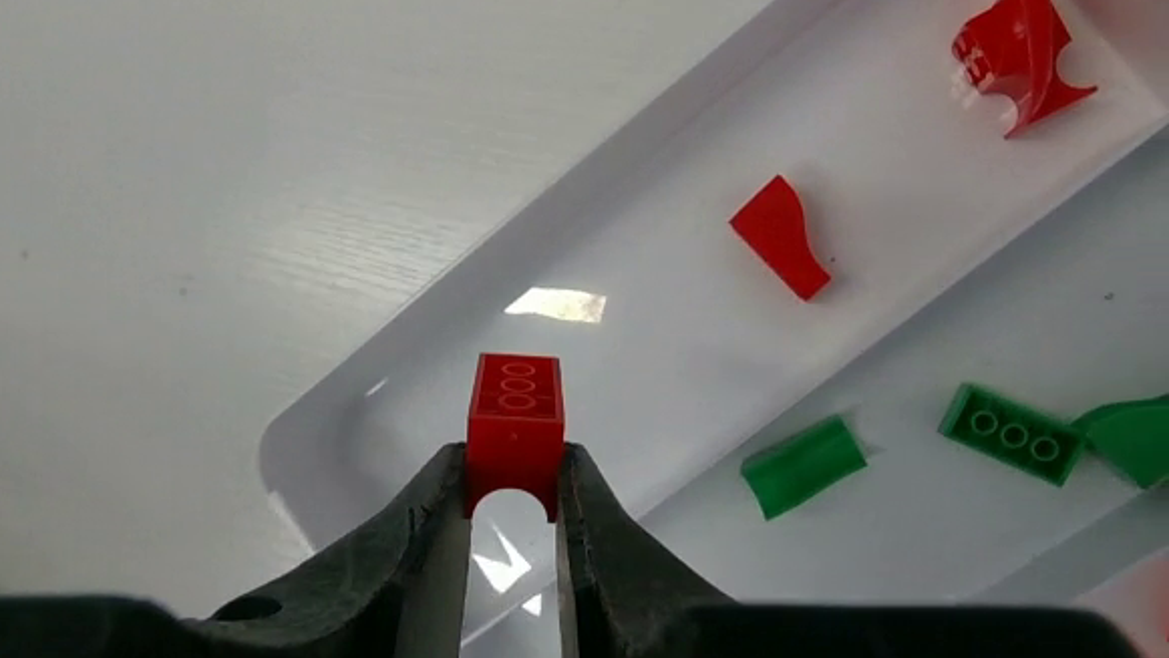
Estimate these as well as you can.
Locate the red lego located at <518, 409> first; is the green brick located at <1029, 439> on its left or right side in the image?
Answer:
right
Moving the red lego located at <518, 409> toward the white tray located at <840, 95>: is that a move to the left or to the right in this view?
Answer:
right
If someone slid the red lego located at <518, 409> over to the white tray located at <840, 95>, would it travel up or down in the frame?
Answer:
up
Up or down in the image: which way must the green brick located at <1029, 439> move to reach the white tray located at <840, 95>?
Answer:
up
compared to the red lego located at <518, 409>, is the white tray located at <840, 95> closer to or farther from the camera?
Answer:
farther
